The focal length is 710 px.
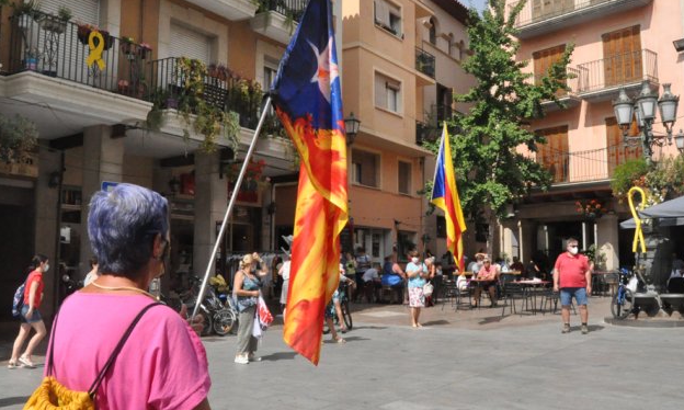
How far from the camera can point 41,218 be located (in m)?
15.8

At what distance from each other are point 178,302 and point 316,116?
10775mm

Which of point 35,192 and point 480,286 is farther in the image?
point 480,286

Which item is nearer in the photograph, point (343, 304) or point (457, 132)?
point (343, 304)

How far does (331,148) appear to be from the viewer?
4782 millimetres

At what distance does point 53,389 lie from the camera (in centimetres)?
219

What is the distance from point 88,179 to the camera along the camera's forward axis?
14522 millimetres

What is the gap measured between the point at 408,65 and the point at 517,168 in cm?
590

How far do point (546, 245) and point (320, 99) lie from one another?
95.2 ft

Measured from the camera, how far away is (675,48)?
26.6 meters

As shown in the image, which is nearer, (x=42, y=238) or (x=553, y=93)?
(x=42, y=238)

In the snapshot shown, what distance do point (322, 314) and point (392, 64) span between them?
2345cm

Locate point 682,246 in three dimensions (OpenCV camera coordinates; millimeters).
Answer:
(13521, 1618, 28746)

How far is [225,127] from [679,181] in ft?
51.8

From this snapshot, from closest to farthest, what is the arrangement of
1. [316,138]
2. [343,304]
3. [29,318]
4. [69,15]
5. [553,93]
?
1. [316,138]
2. [29,318]
3. [69,15]
4. [343,304]
5. [553,93]

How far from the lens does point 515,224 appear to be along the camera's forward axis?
31456mm

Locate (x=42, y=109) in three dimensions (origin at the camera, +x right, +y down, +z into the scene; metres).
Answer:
(-5.62, -1.80, 13.05)

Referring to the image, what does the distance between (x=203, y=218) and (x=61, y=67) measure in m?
5.22

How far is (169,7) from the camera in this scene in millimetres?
16381

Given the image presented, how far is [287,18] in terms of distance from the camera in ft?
61.6

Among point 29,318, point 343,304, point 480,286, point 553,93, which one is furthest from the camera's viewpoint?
point 553,93

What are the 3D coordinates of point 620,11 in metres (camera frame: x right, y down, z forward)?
(11.12, -7.72, 28.39)

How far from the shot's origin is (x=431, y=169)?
100 feet
